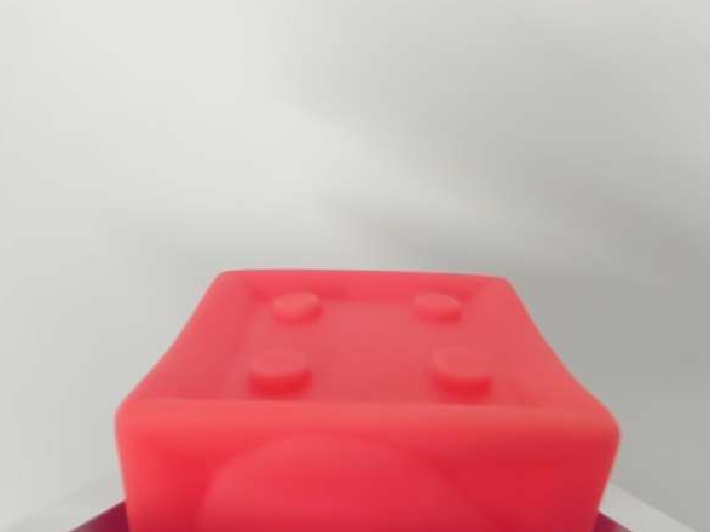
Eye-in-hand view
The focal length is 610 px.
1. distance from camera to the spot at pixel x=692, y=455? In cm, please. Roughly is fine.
Around 22cm
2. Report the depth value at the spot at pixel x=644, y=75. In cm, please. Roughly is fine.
Around 19cm
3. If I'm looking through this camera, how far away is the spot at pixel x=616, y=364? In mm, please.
Around 213mm
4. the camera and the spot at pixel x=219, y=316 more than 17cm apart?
Nope
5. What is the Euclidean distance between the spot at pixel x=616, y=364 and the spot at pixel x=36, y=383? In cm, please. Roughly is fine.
Around 20cm
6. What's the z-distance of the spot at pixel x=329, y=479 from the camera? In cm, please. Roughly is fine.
Around 7cm
